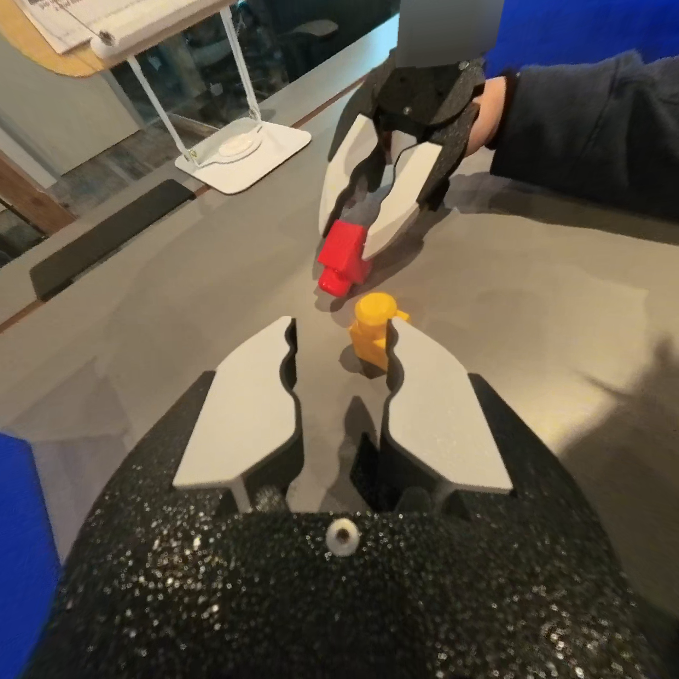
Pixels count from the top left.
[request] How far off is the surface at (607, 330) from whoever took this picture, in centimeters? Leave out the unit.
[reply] 19.7
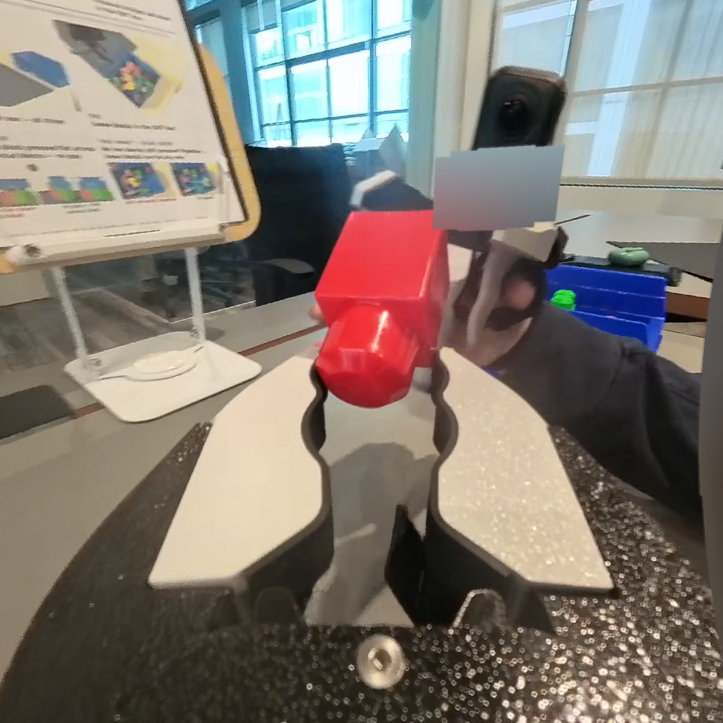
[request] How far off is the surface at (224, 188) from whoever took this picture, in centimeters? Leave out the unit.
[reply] 52.7
